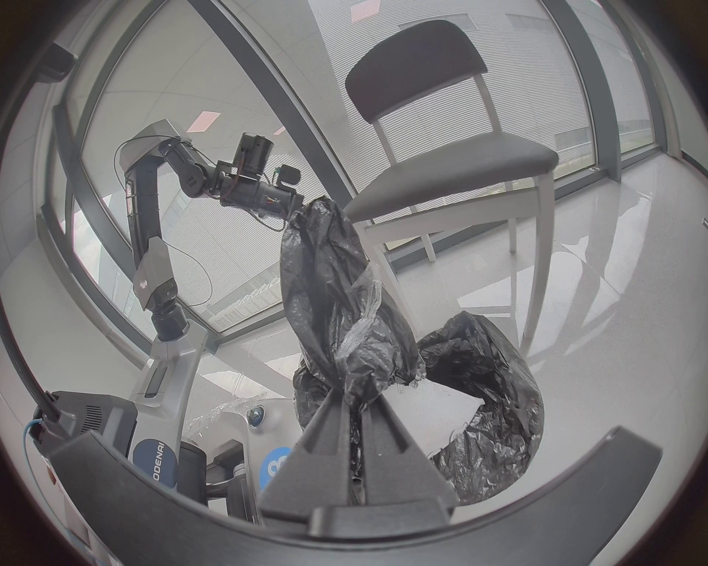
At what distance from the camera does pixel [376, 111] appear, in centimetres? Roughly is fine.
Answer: 44 centimetres
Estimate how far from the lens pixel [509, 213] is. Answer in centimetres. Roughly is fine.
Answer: 22 centimetres
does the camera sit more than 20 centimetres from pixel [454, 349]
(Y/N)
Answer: Y
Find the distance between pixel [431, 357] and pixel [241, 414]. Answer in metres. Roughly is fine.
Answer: 0.42 metres
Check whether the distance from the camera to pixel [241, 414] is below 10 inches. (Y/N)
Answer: N
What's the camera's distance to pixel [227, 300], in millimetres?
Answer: 1102 millimetres
